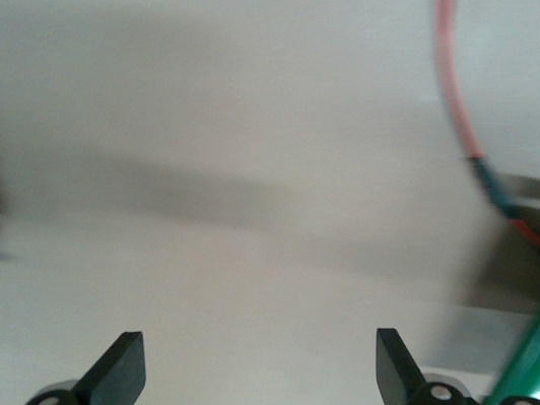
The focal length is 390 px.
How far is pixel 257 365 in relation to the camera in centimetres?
34.3

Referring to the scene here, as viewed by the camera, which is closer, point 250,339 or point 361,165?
point 361,165

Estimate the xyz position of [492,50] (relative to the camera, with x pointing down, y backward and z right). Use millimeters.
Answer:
(-94, -233, 138)

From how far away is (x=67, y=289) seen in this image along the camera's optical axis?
0.302 meters

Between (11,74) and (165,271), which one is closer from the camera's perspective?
(11,74)

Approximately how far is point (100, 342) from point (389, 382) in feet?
0.878

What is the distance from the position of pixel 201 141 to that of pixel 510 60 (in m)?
0.202

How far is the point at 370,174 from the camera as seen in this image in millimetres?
267

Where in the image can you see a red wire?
(449, 75)

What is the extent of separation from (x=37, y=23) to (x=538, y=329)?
14.12 inches

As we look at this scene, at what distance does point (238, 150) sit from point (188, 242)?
7.8cm

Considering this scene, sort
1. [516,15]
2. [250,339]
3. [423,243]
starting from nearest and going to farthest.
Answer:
[516,15] → [423,243] → [250,339]

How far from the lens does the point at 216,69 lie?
0.235m

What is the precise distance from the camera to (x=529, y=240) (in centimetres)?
29.0

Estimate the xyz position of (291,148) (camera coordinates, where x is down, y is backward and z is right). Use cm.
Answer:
(-3.5, -25.8, 1.5)

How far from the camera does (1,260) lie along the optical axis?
0.288m

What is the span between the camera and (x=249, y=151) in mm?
258

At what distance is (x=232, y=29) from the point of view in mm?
225
